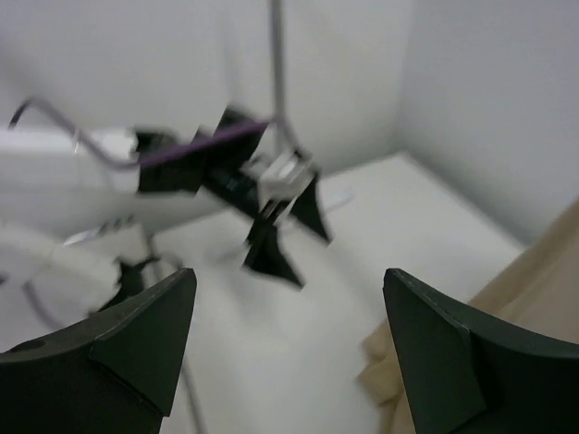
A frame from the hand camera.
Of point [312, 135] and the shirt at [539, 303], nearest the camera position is the shirt at [539, 303].
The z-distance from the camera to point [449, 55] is 84.2 centimeters.
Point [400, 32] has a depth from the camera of 94.2 centimeters.
